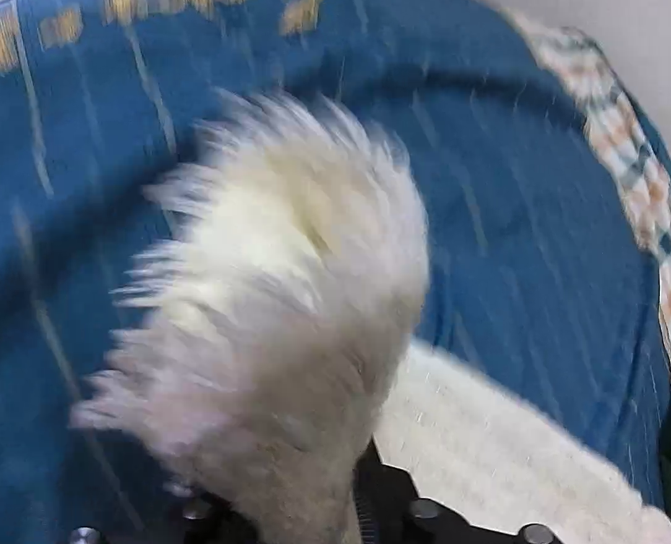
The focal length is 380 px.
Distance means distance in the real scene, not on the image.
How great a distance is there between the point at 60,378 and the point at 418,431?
0.14 metres

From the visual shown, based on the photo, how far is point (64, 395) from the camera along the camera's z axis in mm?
99

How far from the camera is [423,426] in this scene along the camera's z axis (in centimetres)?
14.6

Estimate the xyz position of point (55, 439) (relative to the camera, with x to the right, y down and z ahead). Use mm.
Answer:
(-95, 53, 93)

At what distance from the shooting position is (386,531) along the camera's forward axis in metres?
0.07

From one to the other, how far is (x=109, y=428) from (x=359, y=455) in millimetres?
80

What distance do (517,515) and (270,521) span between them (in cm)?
13.2

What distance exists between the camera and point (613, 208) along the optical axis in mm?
286

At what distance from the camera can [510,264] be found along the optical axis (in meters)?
0.20

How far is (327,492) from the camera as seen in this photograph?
88 mm

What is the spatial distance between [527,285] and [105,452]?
0.22 m

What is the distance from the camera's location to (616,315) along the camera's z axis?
0.775ft

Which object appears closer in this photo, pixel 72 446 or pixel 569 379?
pixel 72 446

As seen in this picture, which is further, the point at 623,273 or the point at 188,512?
the point at 623,273

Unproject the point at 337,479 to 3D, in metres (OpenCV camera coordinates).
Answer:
(0.001, 0.056, 0.091)

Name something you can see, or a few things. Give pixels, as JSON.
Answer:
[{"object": "tuft", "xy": [277, 301]}, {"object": "checked cloth", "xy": [630, 153]}, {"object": "blue bedspread", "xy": [519, 215]}]

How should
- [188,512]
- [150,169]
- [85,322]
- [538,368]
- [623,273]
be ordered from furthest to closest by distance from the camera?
[623,273], [538,368], [150,169], [85,322], [188,512]

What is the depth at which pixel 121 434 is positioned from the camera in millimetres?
103
